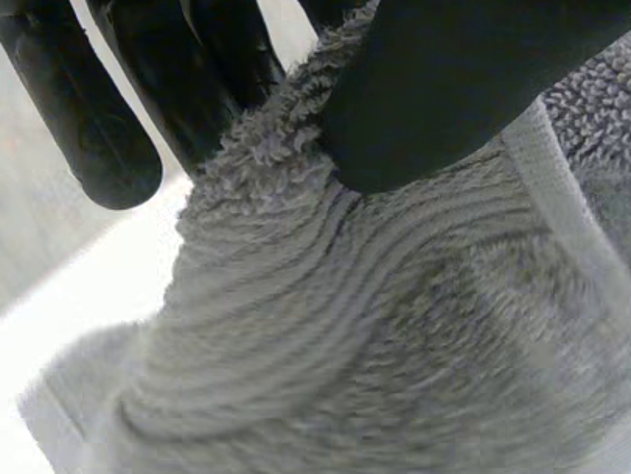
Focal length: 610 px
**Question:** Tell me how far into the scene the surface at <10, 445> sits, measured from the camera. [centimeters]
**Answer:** 37.6 cm

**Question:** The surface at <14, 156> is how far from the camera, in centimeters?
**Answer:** 55.1 cm

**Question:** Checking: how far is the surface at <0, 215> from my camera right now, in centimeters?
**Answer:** 55.3 cm

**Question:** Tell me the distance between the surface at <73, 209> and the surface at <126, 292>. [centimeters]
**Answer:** 16.9 cm

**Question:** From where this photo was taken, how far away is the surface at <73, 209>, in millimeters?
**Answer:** 590 mm

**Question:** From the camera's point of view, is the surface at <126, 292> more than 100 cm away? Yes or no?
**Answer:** no

